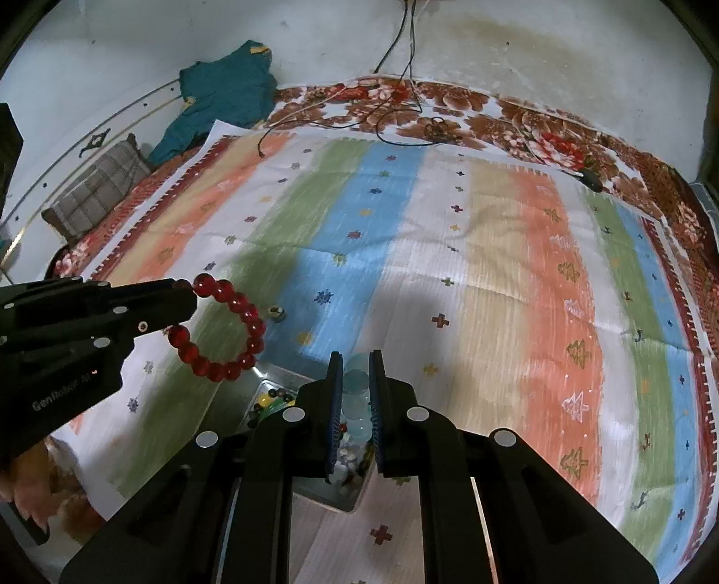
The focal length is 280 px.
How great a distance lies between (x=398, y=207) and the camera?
438 mm

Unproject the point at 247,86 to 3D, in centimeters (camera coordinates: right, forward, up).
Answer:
(-38.8, 72.3, 71.1)

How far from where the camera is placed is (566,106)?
1.869ft

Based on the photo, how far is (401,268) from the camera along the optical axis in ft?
1.168

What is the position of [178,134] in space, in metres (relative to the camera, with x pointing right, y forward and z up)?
(-0.576, 0.654, 0.503)

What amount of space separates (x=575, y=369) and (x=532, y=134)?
0.662 m

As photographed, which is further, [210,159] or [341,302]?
[210,159]

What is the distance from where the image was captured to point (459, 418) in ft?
0.793

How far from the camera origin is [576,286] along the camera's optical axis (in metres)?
0.322

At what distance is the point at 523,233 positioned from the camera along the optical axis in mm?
387

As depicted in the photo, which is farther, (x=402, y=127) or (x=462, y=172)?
(x=402, y=127)

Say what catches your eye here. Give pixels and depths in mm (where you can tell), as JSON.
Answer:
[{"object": "pale blue bead bracelet", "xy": [356, 398]}, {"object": "tray", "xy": [320, 492], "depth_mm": 207}]

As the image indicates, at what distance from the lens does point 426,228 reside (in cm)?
40.2

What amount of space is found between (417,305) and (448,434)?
258 mm

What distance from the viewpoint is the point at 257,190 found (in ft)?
1.637

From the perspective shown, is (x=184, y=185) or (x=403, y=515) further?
(x=184, y=185)

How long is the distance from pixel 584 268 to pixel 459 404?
314 mm

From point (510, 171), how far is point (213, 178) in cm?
67.1
